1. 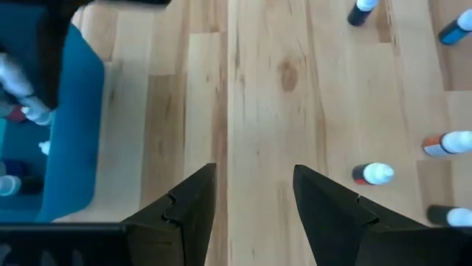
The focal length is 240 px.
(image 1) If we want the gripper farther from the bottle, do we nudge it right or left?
left
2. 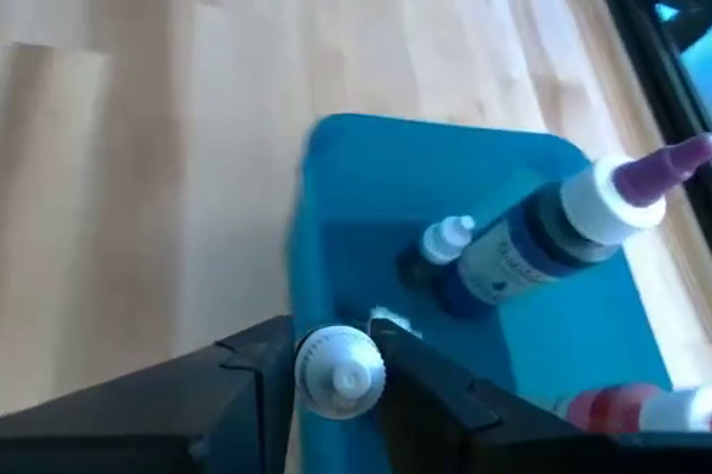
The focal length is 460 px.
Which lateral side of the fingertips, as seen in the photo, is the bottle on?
right
